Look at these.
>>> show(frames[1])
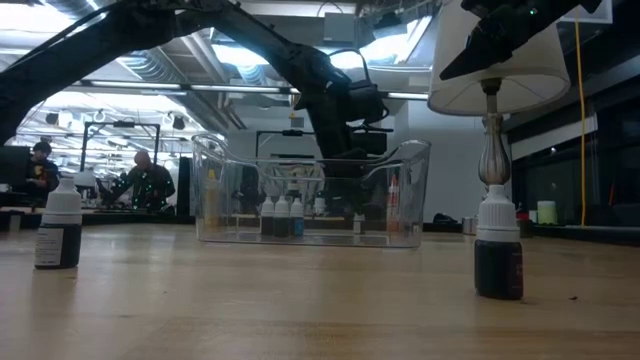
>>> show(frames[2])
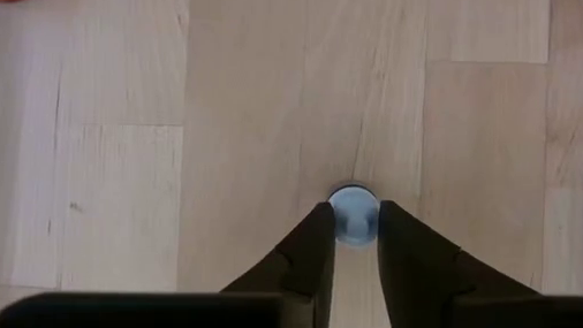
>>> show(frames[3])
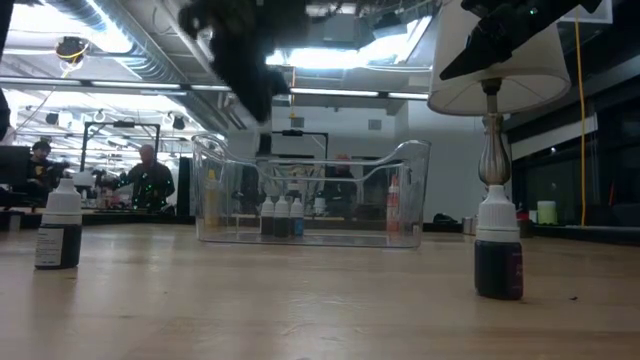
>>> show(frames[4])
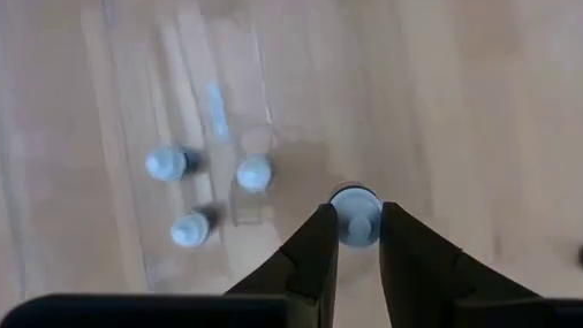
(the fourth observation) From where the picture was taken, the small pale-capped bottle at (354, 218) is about 0.108 meters away.
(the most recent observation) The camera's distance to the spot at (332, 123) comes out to 0.239 meters.
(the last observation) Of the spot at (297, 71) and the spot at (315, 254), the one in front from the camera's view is the spot at (315, 254).
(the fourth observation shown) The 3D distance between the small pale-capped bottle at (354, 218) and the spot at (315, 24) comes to 0.169 meters.
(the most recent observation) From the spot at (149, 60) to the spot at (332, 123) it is 0.122 meters.
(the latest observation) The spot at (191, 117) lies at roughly 0.240 meters from the camera.
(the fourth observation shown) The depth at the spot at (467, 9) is 0.238 meters.
